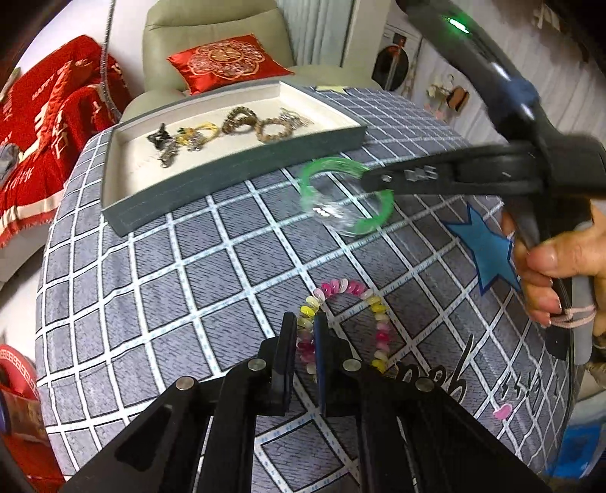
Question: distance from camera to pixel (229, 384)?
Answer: 62 mm

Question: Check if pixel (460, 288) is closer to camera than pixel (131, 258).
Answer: No

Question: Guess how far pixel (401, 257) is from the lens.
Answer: 180 mm

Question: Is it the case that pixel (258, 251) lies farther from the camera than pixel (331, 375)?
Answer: Yes

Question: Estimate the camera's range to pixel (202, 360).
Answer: 121 mm

